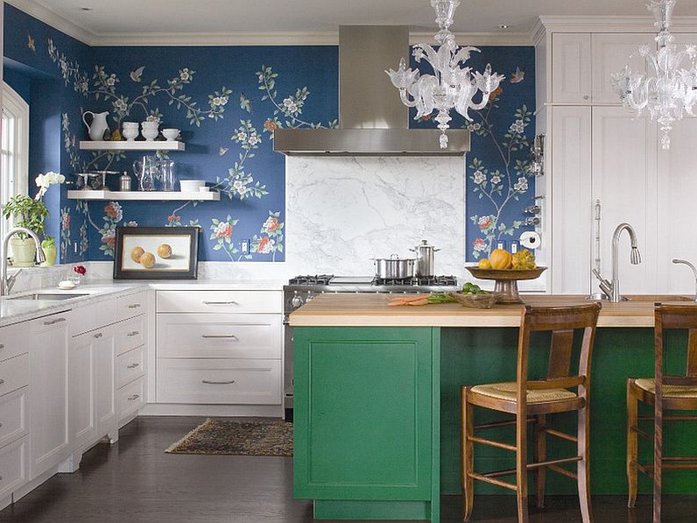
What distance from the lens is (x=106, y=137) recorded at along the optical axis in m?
6.33

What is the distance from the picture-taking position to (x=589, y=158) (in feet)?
19.0

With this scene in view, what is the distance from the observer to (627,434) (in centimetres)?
390

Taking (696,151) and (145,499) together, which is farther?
(696,151)

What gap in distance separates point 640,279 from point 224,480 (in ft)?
9.98

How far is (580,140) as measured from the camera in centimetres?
578

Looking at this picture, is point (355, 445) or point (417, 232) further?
point (417, 232)

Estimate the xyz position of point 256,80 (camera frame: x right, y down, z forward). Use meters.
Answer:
(-0.65, -1.28, 6.36)

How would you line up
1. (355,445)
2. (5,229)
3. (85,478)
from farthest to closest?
(5,229)
(85,478)
(355,445)

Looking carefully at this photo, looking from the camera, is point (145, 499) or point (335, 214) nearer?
point (145, 499)

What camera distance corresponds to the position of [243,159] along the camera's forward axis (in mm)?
6377

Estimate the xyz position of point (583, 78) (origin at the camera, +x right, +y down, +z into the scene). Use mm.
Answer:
(1516, -1180, 5766)

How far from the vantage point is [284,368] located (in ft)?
19.0

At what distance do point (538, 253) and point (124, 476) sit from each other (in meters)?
3.18

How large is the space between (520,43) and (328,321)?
3.41 meters

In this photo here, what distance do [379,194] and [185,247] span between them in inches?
56.3

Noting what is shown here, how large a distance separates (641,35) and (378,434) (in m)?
3.50

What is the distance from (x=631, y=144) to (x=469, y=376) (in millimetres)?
2581

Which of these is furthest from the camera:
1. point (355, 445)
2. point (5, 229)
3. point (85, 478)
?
point (5, 229)

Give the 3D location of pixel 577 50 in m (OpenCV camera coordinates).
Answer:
(1.48, -1.36, 5.76)

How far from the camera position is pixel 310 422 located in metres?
3.67

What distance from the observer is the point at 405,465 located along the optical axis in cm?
367

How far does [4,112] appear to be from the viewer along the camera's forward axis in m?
5.61
